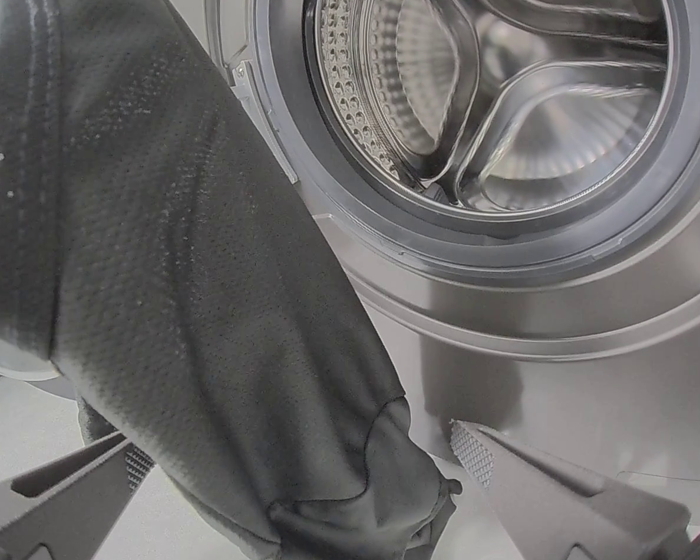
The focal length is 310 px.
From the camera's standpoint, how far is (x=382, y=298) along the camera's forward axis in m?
0.300

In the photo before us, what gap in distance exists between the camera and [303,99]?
267 mm

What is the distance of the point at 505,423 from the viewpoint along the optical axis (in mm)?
279

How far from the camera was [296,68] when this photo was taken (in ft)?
0.830

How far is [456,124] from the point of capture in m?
0.444

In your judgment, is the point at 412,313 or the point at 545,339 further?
the point at 412,313

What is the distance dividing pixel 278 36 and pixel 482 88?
1.014 feet

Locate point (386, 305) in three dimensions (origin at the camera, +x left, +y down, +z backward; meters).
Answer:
(-0.036, 0.024, -0.299)

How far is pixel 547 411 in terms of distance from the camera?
0.239 m

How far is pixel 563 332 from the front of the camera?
7.86 inches

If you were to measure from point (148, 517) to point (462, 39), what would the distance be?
3.068 feet

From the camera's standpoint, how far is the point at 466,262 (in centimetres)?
22.8

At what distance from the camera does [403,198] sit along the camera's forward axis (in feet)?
1.020

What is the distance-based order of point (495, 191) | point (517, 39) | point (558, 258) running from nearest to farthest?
point (558, 258) < point (517, 39) < point (495, 191)

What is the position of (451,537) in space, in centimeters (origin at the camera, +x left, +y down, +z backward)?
(-13.5, 31.6, -30.9)

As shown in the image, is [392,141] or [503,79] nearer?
[503,79]

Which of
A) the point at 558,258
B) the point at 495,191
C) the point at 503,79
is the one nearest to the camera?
the point at 558,258

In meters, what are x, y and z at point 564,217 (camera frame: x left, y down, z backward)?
(-0.165, -0.046, -0.211)

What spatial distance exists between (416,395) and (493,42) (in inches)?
18.52

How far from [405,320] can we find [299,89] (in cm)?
24.4

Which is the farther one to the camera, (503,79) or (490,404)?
(503,79)

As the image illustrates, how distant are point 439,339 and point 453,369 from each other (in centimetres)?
3.8

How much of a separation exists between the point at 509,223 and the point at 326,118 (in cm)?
20.4
